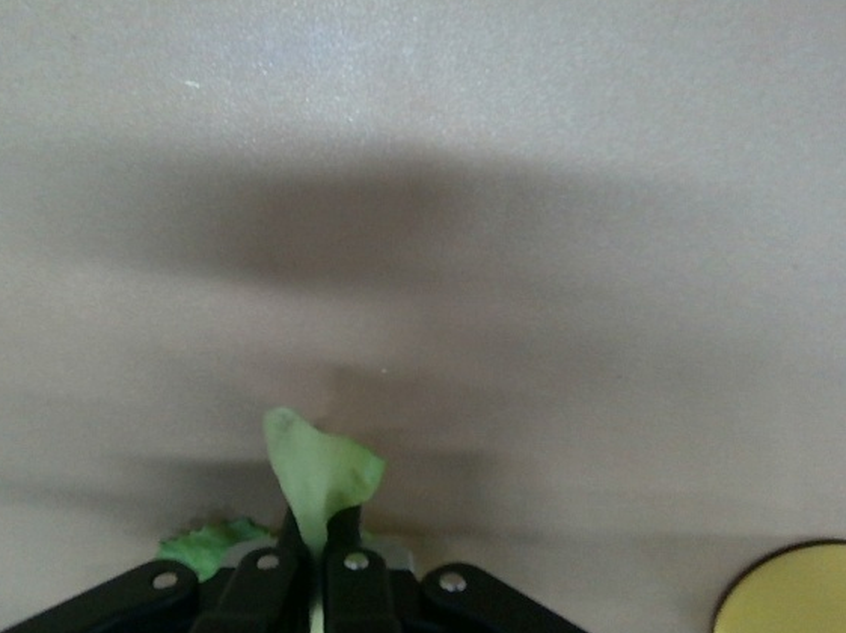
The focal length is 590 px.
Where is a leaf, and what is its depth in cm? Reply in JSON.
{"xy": [320, 480], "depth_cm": 14.3}
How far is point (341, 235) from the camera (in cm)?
14.9
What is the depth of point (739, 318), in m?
0.151
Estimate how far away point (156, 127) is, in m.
0.143
